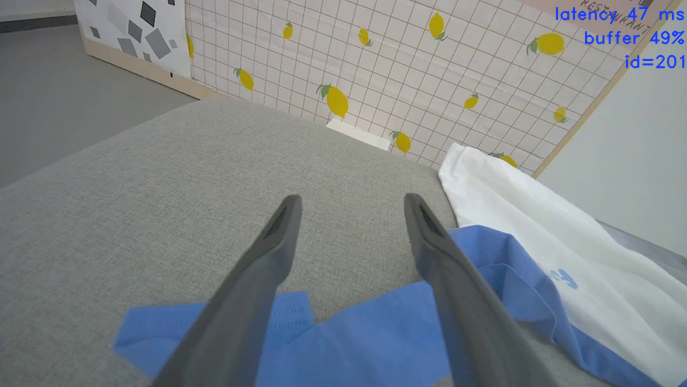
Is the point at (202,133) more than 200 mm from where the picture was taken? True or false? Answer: true
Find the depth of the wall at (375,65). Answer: 794 mm
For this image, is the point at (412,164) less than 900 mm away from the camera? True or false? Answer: true
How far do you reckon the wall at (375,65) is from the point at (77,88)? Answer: 1092 mm
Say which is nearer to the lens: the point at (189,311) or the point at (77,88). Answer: the point at (189,311)
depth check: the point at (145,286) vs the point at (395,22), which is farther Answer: the point at (395,22)
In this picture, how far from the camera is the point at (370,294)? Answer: 199 mm
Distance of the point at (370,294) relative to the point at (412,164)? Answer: 238 mm
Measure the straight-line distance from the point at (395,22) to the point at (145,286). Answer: 799 mm
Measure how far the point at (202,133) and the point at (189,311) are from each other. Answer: 230 mm
